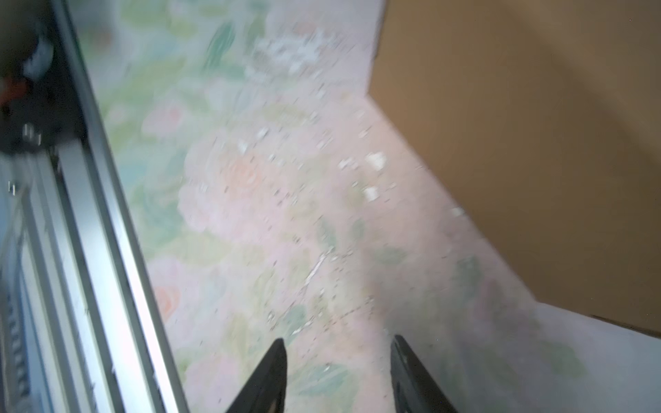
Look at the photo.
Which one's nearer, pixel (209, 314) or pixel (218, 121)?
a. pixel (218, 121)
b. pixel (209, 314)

b

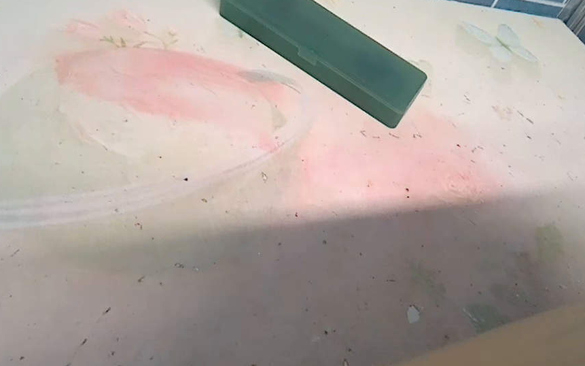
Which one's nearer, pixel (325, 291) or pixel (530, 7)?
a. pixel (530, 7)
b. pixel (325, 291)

b

